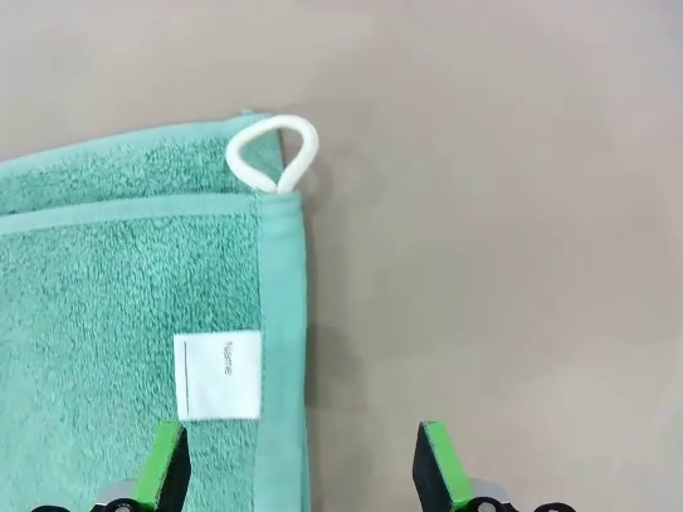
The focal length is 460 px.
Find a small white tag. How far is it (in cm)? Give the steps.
Pixel: (218, 365)
Edges: (217, 333), (219, 418)
Size in pixels = sqrt((219 - 217)**2 + (418 - 333)**2) = 85 px
Physical size ~ 3.3 cm
Distance from the camera = focal length * physical size / size in pixels = 460 * 3.3 / 85 = 17.9 cm
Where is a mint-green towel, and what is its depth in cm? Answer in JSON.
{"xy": [49, 273], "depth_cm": 16.9}
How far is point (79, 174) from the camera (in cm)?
16.4
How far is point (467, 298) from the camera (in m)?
0.164
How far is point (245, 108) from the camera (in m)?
0.157
